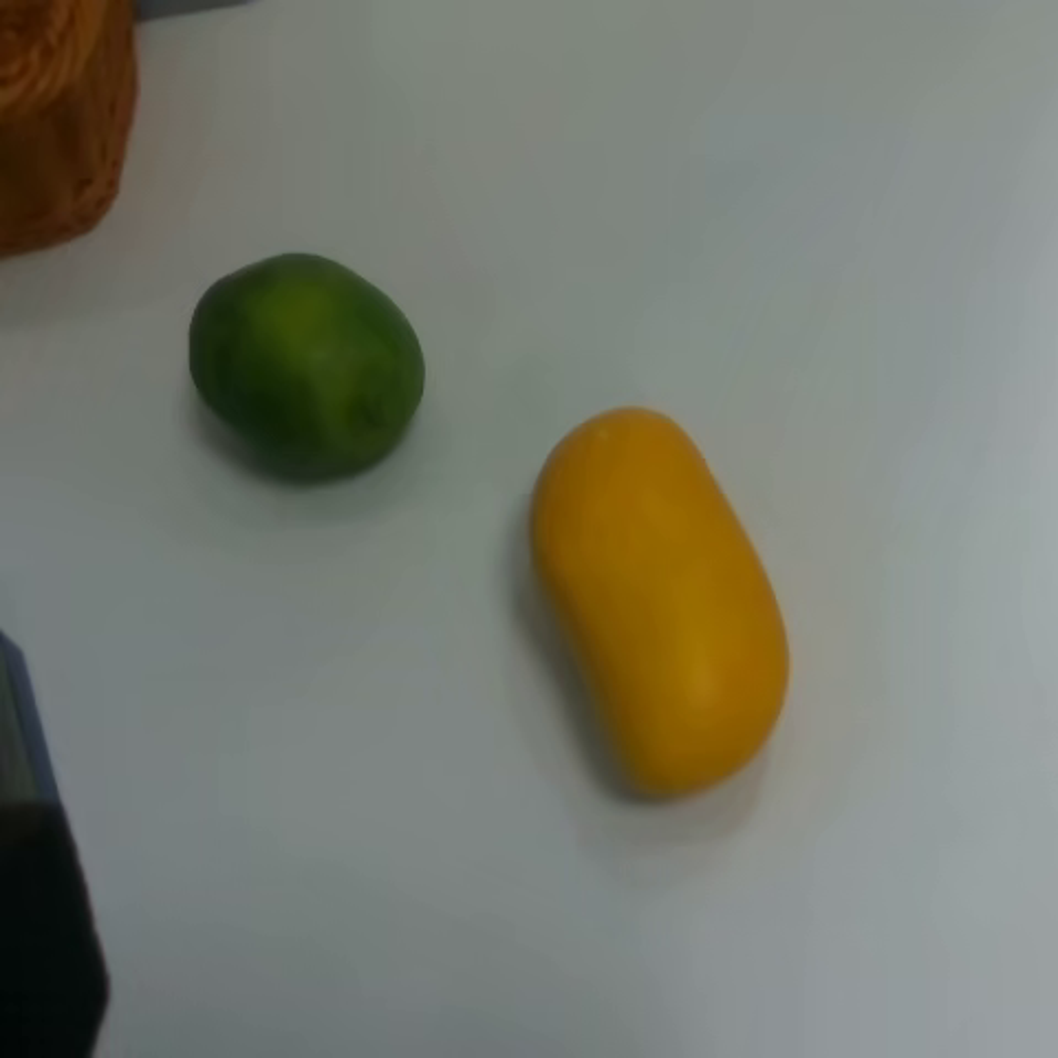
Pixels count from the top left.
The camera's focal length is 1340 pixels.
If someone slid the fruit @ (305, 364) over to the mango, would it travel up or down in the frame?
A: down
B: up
A

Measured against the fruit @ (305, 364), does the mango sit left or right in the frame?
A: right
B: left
A

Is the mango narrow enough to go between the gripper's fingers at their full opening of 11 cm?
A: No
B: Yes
B

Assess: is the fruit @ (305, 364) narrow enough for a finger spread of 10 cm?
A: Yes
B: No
A

